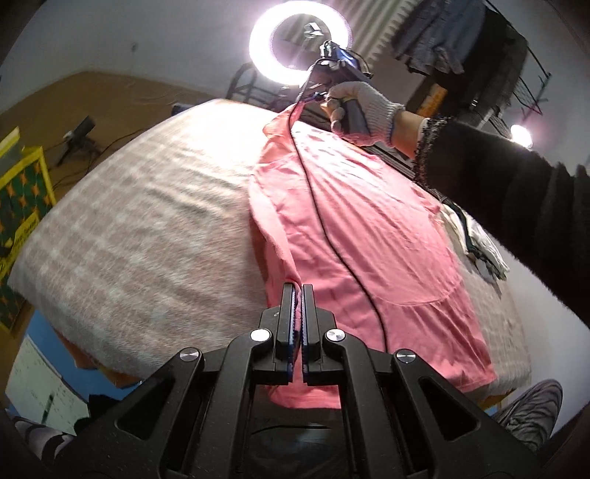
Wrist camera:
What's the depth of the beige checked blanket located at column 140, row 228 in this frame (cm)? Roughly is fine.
19 centimeters
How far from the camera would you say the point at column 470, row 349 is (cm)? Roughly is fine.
24 centimeters
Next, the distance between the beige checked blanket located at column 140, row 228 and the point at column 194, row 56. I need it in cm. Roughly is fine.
157 centimeters
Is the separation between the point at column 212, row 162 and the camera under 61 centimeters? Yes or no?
yes
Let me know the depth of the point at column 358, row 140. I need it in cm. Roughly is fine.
29 centimeters
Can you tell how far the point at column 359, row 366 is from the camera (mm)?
61 millimeters
